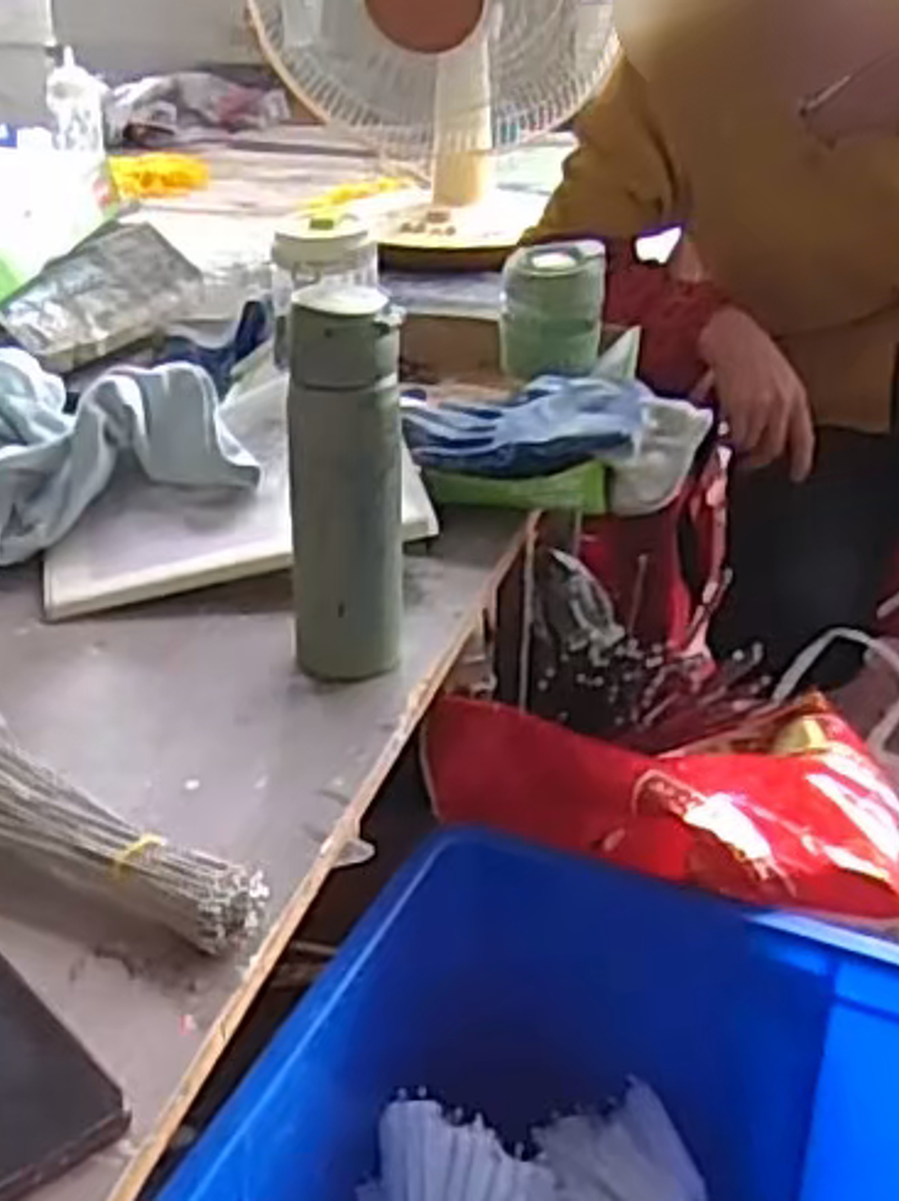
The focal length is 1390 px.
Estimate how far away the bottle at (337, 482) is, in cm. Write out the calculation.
Endpoints: (346, 284), (344, 682)
True span ~ 23.2 cm
Span in pixels = sqrt((346 - 344)**2 + (682 - 284)**2) = 398 px
Distance from the camera = focal length * true span / span in pixels = 1390 * 23.2 / 398 = 81.0 cm
